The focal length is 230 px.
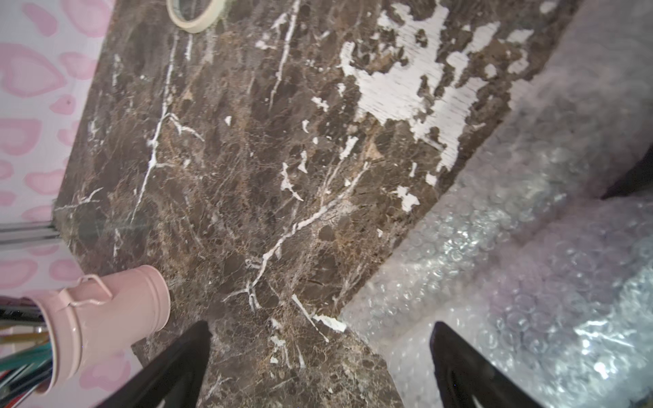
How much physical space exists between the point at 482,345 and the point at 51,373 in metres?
0.38

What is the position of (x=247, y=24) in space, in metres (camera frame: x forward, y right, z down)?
(0.253, -0.079, -0.186)

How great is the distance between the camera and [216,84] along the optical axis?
10.74 inches

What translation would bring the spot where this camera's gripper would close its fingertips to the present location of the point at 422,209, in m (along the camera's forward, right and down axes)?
(0.096, 0.087, -0.046)

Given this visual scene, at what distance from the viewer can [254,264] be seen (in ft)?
0.85

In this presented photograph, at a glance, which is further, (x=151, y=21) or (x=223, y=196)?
(x=151, y=21)

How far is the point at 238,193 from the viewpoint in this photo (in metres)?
0.27

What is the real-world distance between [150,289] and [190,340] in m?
0.29

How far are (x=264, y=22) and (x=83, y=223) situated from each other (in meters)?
0.44

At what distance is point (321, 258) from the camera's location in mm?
228

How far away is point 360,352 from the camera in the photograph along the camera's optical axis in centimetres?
21.6

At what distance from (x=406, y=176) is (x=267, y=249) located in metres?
0.16

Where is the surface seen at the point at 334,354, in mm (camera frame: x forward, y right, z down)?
(226, 15, 140)

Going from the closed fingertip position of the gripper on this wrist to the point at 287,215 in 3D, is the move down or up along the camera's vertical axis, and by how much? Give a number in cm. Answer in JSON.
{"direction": "up", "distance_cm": 3.9}

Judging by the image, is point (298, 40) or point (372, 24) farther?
point (298, 40)

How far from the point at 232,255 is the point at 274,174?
106 millimetres

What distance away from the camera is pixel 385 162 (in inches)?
7.95

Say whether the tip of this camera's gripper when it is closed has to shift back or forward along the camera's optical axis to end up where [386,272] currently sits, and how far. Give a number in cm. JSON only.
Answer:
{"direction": "forward", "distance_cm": 10.8}

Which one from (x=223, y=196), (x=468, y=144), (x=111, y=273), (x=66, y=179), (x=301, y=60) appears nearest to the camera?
(x=468, y=144)

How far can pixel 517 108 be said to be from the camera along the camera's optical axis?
0.17m

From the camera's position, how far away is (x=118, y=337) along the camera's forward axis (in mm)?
263

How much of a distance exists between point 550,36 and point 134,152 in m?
0.47

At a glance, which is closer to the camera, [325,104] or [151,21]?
[325,104]

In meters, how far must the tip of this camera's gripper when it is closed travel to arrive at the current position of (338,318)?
0.14

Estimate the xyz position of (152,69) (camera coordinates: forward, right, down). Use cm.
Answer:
(31.6, -23.0, -17.4)

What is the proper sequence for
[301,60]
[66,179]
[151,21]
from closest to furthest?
[301,60]
[151,21]
[66,179]

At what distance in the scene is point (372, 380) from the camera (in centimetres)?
21.2
